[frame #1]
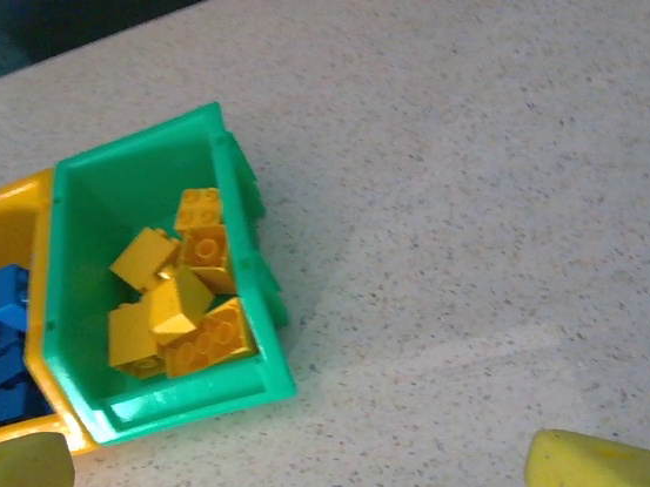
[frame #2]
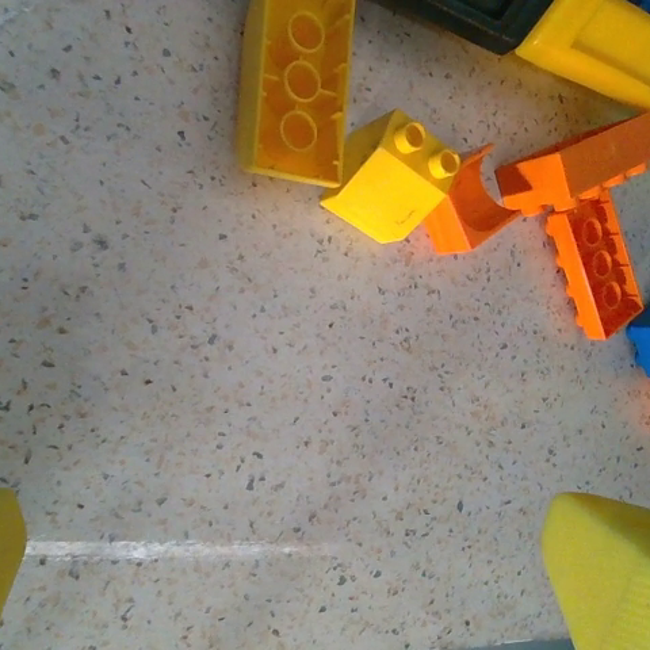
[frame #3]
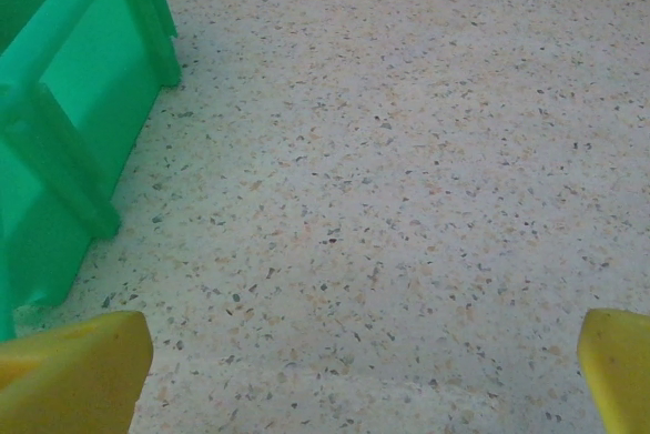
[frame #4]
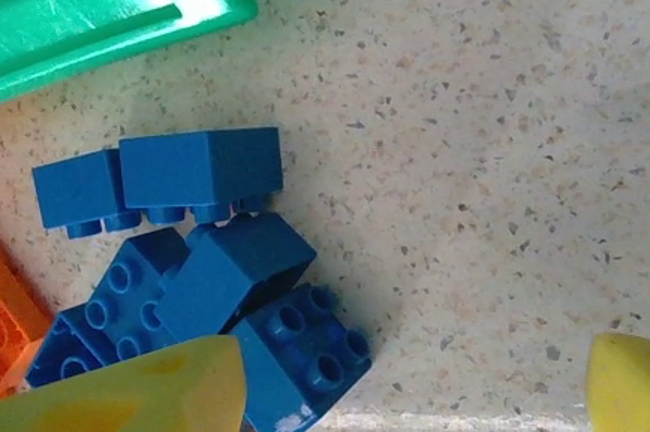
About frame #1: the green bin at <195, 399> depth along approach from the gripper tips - 5 in
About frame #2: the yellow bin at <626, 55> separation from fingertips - 9 in
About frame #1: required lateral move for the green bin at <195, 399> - left
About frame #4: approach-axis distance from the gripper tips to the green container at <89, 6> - 3 in
